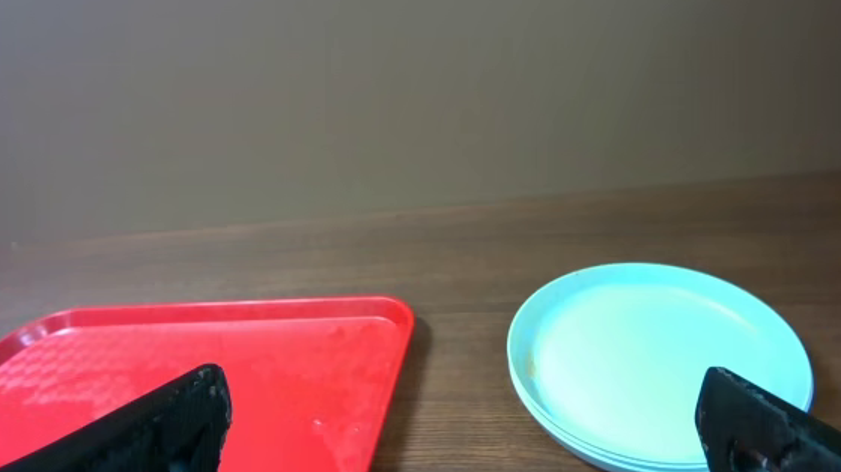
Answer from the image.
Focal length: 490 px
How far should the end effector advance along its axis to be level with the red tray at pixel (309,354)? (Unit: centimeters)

24.3

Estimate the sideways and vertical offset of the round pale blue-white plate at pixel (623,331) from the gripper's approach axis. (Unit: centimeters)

11.8 to the right, then 16.2 down

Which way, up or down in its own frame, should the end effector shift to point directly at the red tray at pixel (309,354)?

down

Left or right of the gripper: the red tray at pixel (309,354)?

left

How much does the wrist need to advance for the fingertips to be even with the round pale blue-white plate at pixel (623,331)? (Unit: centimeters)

22.3

